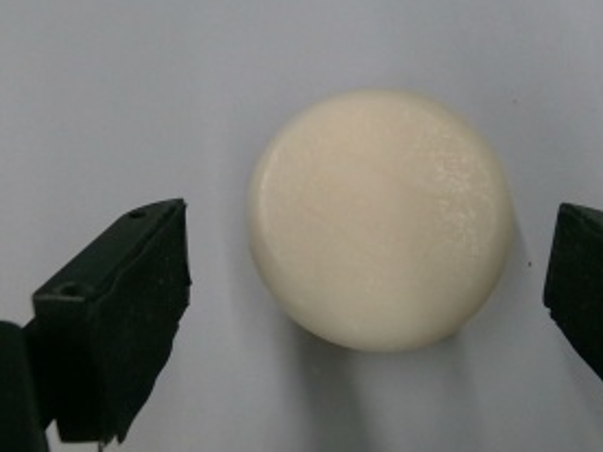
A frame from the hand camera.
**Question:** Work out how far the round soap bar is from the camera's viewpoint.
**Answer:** Approx. 10.9 cm

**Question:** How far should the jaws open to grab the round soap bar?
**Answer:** Approx. 6.2 cm

